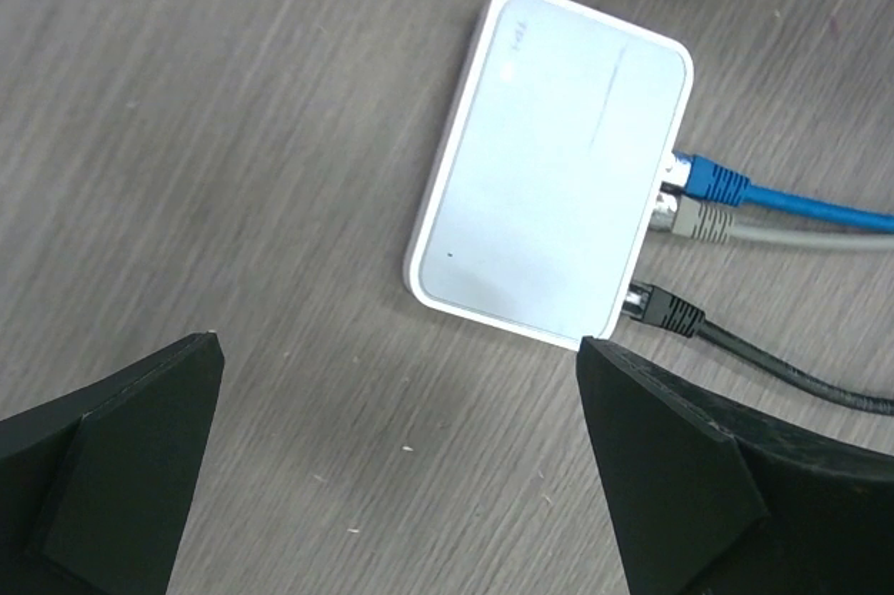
Check whether the width of the white rectangular plastic switch box seen at (x=553, y=200) is under 17 cm.
=> Yes.
Roughly how long would you say the white rectangular plastic switch box seen at (x=553, y=200) is? Measure in centimeters. Round it.
=> 10 cm.
the depth at the dark grey wood-grain tabletop seen at (x=89, y=143)? Measure in centimeters. Round it.
=> 20 cm.
How far away from the viewer does the white rectangular plastic switch box seen at (x=553, y=200) sit? Measure in centimeters. Round it.
=> 19 cm.
